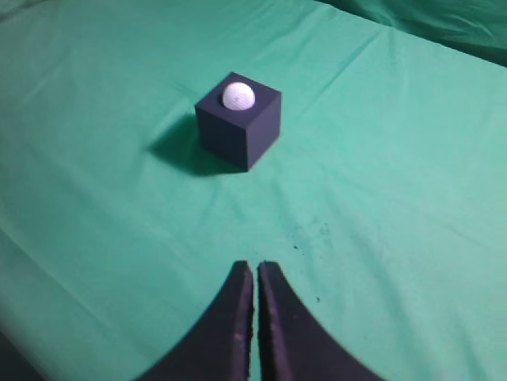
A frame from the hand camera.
Question: Tell me how far into the scene the cube sits, measured from the camera. (in inches) Leave out the unit.
Answer: 18.2

Question: Quick check: width of the ball, in inches? Leave out the unit.
Answer: 1.6

Question: Checking: how far is the ball from my camera right now, in inches? Leave out the unit.
Answer: 18.8

Question: What is the Euclidean distance between the cube at (245, 132) and the ball at (238, 95), in inches? Leave out the unit.
Answer: 1.9

